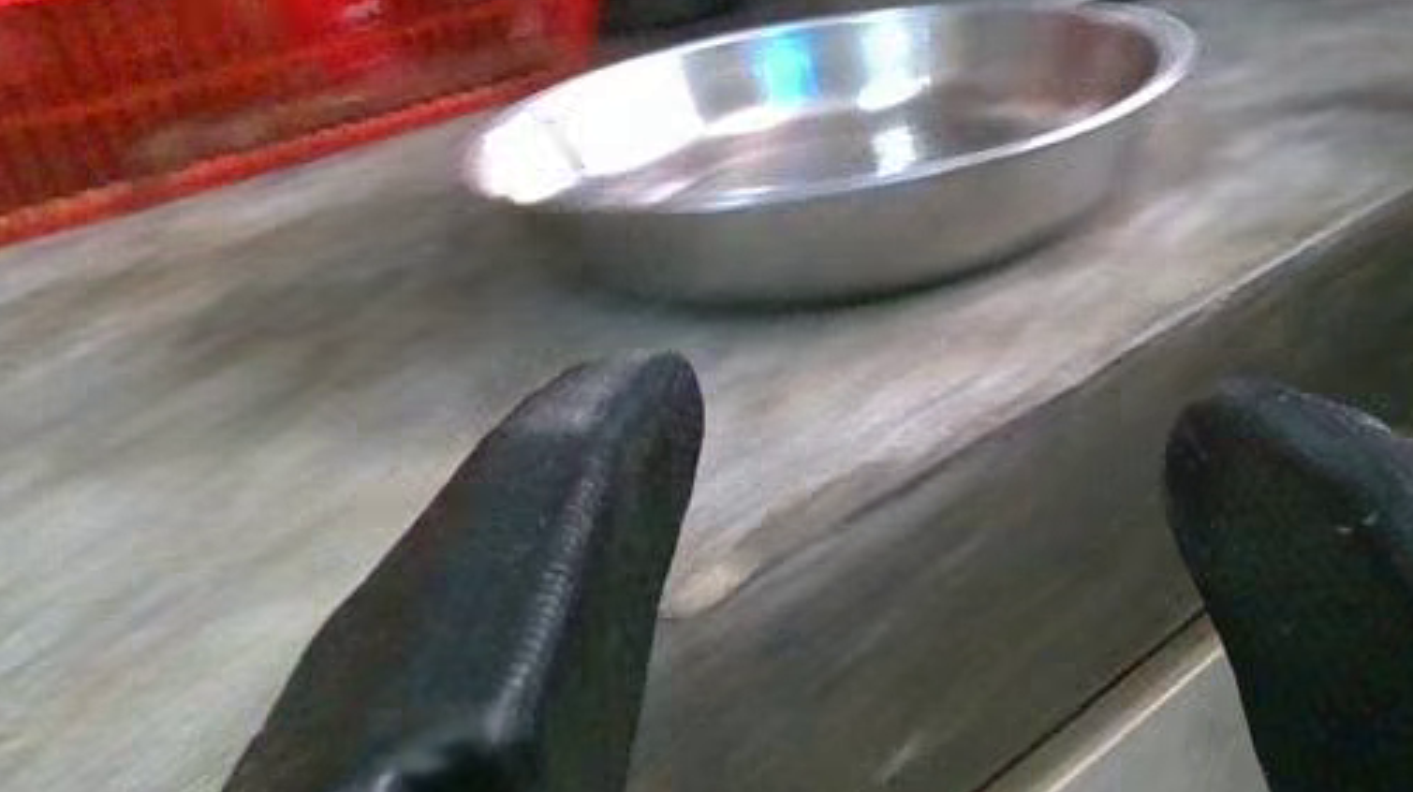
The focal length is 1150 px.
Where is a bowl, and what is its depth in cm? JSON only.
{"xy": [838, 136], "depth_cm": 33.7}
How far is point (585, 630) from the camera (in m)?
0.066
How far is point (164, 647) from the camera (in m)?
0.175
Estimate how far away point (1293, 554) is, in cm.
8.1
